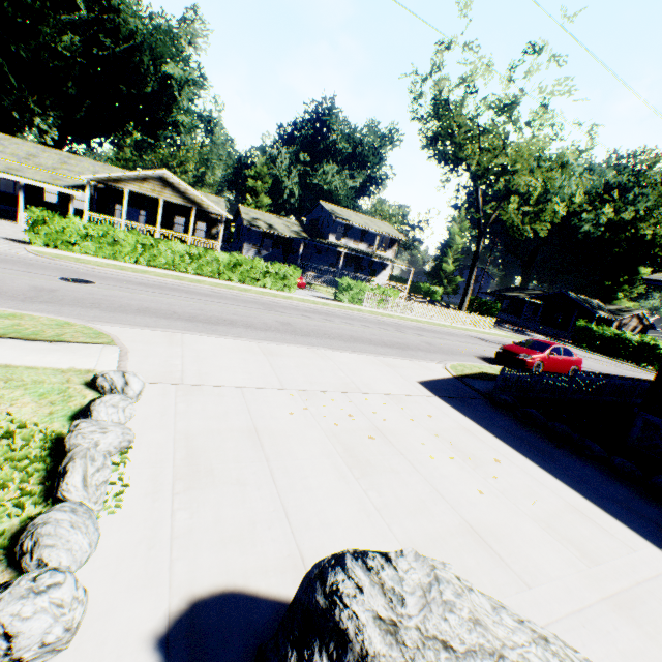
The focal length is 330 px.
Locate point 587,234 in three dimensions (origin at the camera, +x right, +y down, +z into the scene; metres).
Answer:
(48.90, -18.47, 63.22)

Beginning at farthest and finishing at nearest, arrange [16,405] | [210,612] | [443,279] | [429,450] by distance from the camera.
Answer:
[443,279], [429,450], [16,405], [210,612]

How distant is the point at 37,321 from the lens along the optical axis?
7645 mm

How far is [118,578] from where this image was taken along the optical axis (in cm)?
286

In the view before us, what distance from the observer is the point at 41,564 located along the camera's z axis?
2.63 m

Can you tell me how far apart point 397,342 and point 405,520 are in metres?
11.8

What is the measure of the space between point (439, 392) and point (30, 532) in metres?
9.21

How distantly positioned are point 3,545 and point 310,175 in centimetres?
6205

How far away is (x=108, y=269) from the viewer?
1590 cm

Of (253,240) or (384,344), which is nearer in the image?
(384,344)

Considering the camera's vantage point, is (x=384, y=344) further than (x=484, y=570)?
Yes

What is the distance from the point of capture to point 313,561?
3473mm

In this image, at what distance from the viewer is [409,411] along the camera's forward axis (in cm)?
802

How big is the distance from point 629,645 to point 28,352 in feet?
31.2

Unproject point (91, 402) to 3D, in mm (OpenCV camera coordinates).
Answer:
(-3371, 1012, 4660)

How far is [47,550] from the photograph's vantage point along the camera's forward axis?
2.68 m

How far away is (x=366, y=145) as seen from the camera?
190ft

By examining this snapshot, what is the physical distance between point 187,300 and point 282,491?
37.4 feet

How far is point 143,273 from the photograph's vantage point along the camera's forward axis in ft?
55.5

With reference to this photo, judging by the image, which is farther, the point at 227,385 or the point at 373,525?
the point at 227,385

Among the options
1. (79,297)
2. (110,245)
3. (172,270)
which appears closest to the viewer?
(79,297)

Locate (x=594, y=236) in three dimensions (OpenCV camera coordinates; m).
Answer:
(46.33, -16.66, 58.25)

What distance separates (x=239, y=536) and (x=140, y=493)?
126 cm
